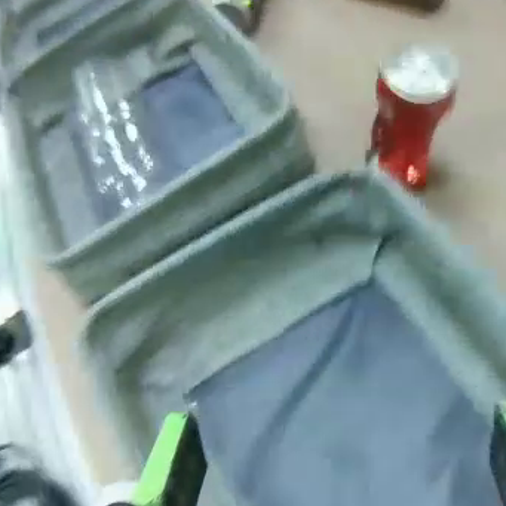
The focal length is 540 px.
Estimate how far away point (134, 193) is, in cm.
46.4
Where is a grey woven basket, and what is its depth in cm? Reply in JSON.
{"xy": [163, 34], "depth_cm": 52.9}
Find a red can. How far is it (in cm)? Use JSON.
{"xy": [417, 79], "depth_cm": 32.5}
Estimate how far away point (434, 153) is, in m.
0.443
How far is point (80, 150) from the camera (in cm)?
50.6
